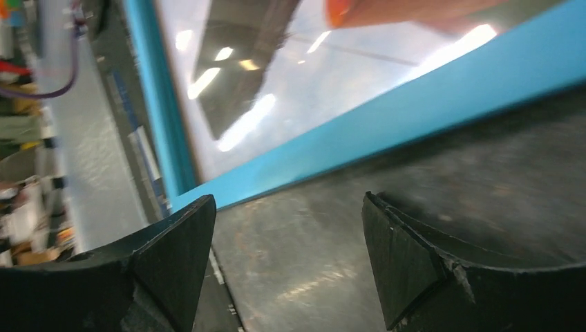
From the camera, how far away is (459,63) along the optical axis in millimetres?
104

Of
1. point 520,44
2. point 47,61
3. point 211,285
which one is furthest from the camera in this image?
point 47,61

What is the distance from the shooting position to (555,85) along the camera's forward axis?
0.088 m

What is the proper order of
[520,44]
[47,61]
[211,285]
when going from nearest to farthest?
[520,44] → [211,285] → [47,61]

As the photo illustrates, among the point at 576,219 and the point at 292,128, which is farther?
the point at 292,128

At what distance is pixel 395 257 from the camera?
0.102m

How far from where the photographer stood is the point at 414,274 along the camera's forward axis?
3.39 inches

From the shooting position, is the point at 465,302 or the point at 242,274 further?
the point at 242,274

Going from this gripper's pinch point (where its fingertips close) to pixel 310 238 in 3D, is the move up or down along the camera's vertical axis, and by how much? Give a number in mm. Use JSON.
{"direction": "down", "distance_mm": 27}

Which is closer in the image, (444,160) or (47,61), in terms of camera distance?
(444,160)

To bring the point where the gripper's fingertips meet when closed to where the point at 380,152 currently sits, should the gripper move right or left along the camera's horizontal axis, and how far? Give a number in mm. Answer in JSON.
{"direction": "right", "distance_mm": 42}

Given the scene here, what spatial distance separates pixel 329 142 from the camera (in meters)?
0.147

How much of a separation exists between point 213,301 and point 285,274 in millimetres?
111

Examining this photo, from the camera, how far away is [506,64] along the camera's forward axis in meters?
0.095

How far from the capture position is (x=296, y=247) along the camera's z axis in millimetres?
194

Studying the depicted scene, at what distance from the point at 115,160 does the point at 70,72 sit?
0.805 feet

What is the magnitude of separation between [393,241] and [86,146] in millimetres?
575

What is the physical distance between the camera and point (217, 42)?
21.8 cm

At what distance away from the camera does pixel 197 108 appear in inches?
9.71

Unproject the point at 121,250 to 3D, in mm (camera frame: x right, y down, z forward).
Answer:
(-45, 22, 79)

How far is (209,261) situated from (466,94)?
0.246 metres

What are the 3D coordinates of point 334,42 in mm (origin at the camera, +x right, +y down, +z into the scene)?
(22, -63, 151)

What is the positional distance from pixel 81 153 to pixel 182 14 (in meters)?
0.430

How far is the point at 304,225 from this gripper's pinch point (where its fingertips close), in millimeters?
43

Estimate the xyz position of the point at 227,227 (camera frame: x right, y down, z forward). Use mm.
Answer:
(-53, 50, 247)

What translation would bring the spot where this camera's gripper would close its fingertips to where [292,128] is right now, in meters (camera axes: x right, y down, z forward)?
(0.002, -0.039, 0.029)

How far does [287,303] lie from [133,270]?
0.157 m
